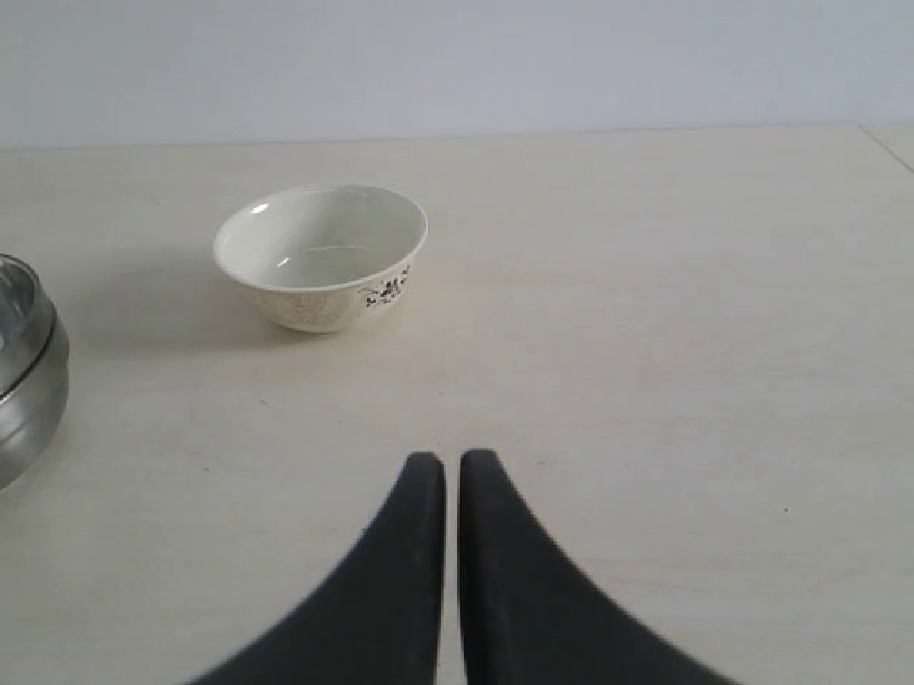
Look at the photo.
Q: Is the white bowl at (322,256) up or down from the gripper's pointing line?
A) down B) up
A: A
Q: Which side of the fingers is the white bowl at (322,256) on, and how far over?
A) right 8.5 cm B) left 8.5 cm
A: B
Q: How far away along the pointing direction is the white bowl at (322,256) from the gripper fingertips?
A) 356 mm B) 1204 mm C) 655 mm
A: A
